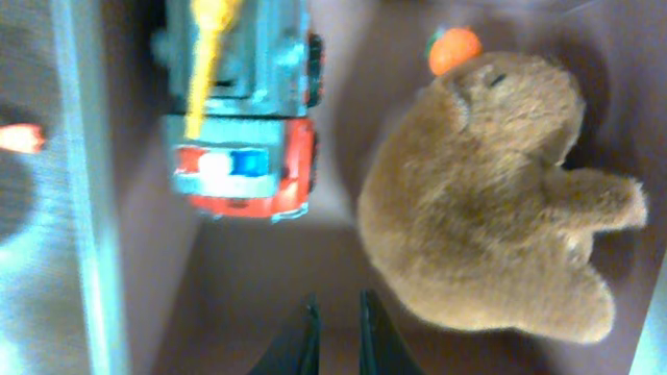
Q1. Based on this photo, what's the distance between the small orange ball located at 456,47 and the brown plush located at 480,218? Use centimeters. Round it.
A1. 9 centimeters.

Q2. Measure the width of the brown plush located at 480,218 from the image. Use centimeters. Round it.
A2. 8 centimeters.

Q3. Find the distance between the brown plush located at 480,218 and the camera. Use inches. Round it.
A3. 5 inches.

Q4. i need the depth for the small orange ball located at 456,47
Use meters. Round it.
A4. 0.16 meters.

